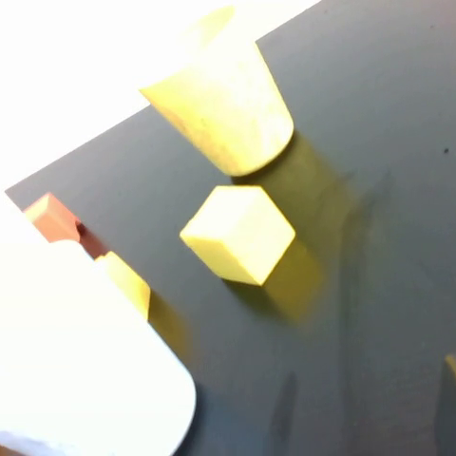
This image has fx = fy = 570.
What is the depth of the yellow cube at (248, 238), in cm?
25.5
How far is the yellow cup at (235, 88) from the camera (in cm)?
30.6
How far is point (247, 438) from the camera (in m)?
0.20
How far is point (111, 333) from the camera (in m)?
0.20
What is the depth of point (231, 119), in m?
0.30
